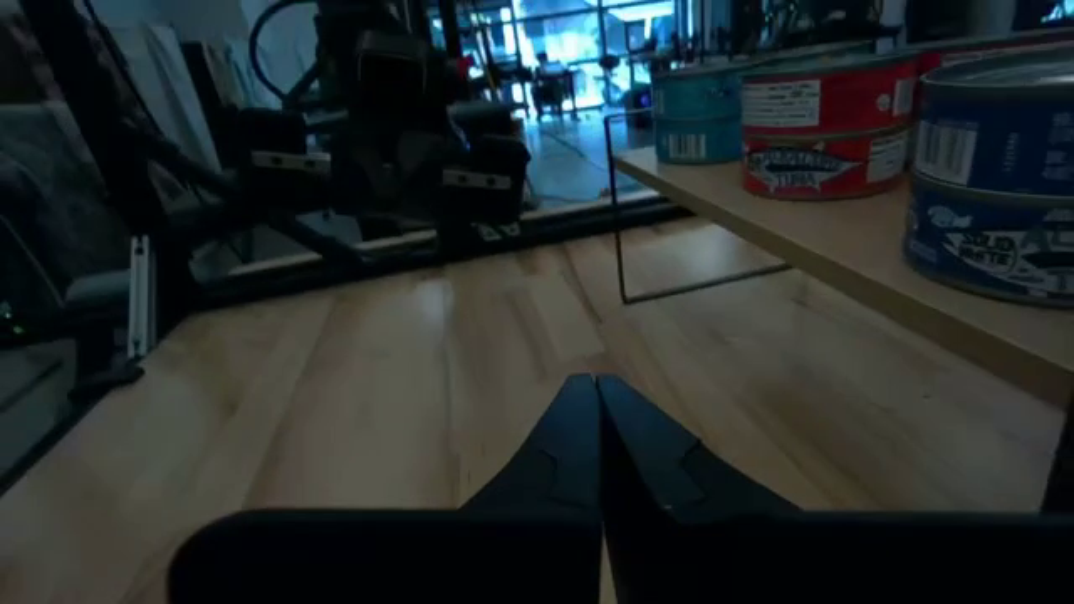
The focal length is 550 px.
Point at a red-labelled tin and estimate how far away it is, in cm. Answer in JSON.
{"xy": [796, 166], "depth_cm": 28.5}
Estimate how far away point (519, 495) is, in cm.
6.0
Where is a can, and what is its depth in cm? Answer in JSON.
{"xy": [990, 240], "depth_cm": 16.1}
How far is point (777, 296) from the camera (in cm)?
50.7
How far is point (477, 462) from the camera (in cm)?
35.9
